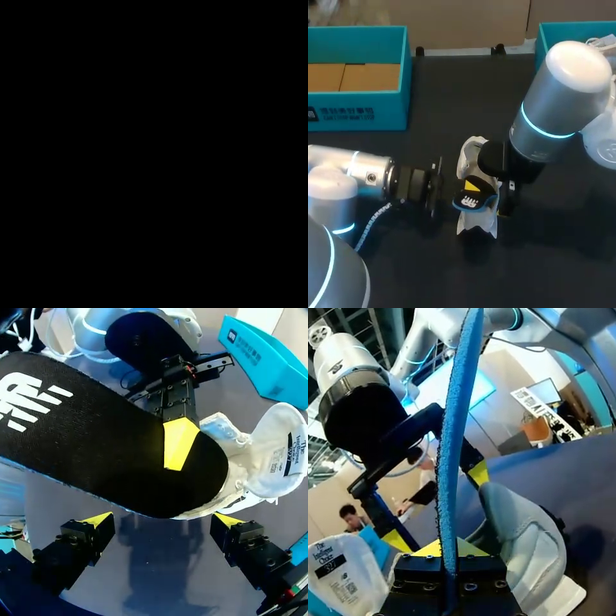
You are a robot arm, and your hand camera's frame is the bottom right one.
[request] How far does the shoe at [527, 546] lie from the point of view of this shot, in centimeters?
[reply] Approximately 7.9 cm
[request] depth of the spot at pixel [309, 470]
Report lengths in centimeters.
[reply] Approximately 444.3 cm
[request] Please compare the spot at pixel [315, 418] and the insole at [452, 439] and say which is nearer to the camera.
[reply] The insole at [452, 439]
